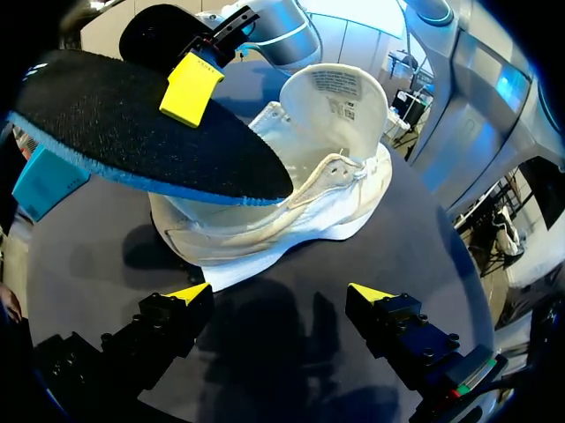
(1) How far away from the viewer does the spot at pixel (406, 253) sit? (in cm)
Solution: 20
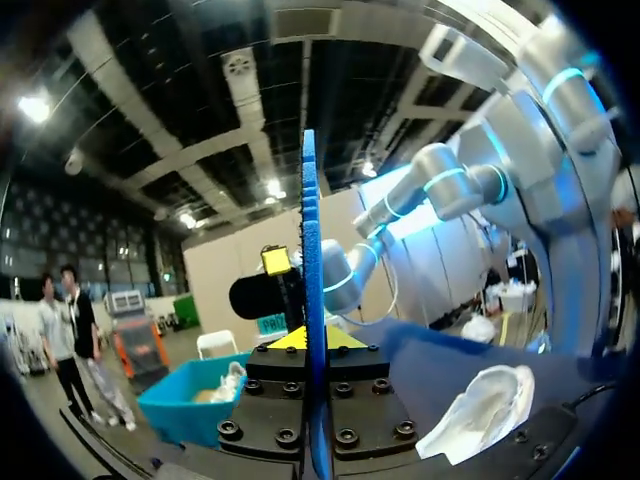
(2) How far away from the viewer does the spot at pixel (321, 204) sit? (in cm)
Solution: 234
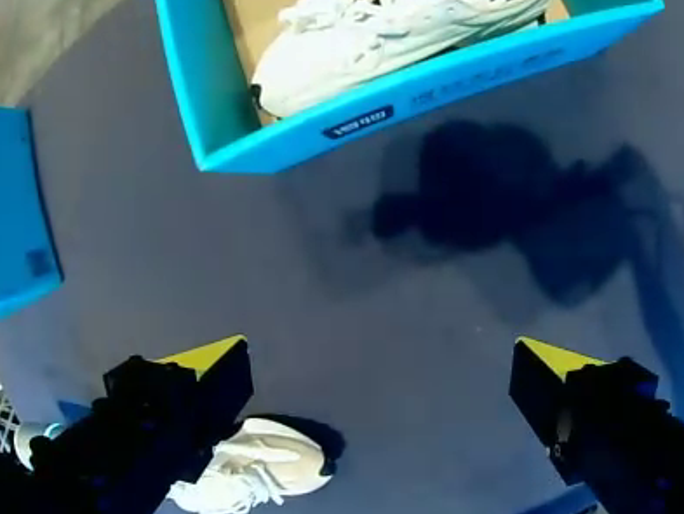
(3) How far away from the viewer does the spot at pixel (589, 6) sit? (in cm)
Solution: 23
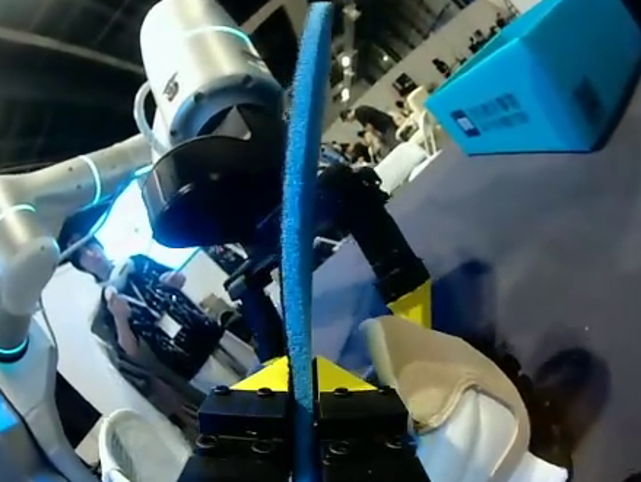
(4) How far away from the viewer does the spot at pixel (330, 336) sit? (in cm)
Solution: 44
